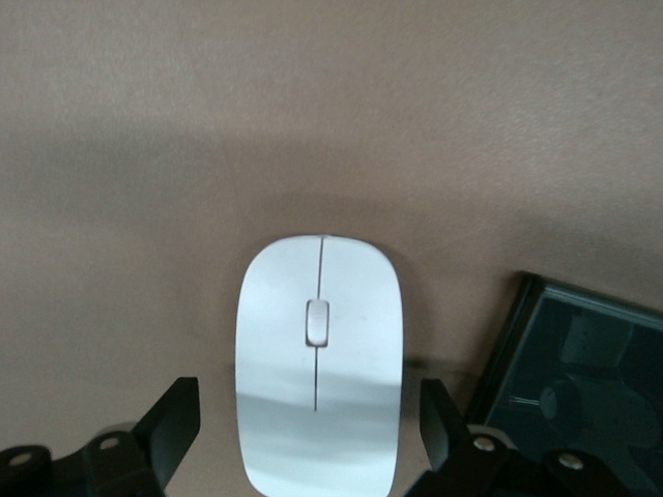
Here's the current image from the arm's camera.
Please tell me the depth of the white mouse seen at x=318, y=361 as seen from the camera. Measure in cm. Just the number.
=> 12.7
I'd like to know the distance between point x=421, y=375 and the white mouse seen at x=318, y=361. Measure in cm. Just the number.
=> 4.7
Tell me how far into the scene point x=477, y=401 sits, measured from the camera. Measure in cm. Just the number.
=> 15.0
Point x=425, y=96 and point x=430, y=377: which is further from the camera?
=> point x=430, y=377
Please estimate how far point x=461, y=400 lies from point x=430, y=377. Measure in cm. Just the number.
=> 1.5
